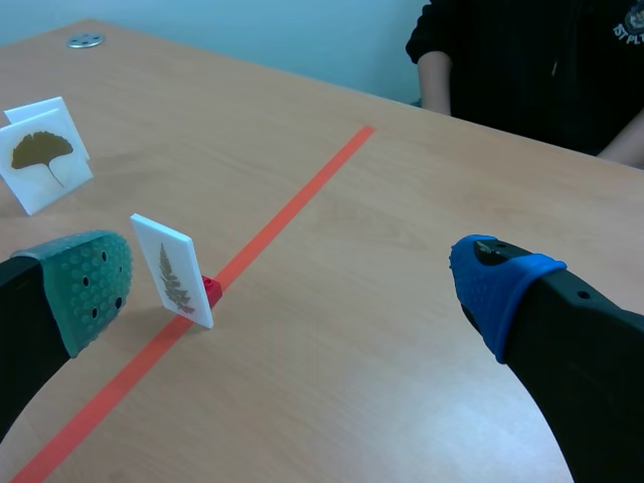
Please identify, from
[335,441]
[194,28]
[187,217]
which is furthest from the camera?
[194,28]

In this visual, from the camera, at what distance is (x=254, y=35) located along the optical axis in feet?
3.348

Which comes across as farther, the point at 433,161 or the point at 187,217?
the point at 433,161

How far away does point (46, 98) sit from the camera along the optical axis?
2.209 feet

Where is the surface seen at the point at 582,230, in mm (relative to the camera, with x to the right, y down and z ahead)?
(296, -10, 454)

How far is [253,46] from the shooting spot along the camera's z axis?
1.039m

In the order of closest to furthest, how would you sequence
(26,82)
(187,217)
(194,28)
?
(187,217)
(26,82)
(194,28)

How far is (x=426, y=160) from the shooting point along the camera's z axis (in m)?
0.545

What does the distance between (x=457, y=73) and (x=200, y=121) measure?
0.538 m

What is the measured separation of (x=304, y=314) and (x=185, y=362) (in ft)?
0.372

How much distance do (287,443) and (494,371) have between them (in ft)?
0.603

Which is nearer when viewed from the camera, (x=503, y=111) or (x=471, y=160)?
(x=471, y=160)

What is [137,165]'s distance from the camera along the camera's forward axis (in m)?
0.537

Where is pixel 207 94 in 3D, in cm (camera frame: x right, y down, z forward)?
(-20.7, -25.1, 67.6)

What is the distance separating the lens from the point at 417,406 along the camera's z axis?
12.53 inches

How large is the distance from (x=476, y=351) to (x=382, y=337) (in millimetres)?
84

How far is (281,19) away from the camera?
99.4cm

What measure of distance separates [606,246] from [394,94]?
2.721ft

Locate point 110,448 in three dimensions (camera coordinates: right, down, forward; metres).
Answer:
(-0.165, 0.158, 0.295)

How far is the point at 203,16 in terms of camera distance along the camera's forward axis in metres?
0.980

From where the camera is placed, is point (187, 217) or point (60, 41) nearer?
point (187, 217)

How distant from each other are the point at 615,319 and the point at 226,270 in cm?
38.3

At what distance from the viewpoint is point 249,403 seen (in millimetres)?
319
